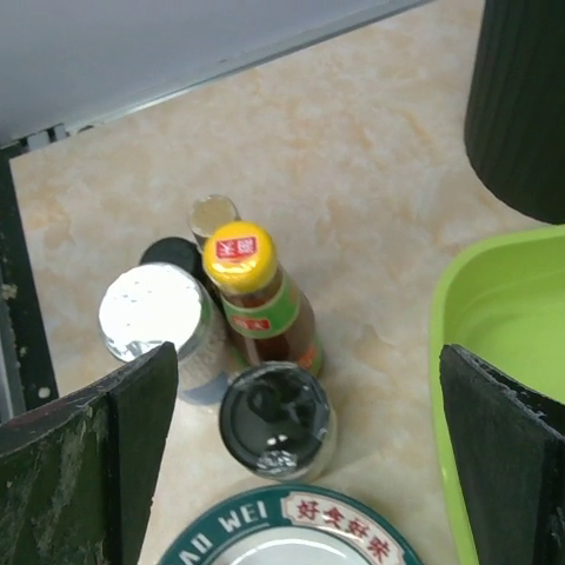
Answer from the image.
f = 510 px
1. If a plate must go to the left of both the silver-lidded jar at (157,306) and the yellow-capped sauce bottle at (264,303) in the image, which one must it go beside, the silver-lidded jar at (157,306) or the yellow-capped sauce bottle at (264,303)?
The silver-lidded jar
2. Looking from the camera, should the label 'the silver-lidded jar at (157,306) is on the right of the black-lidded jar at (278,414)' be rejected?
Yes
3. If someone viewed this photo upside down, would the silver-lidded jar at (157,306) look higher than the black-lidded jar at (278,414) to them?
No
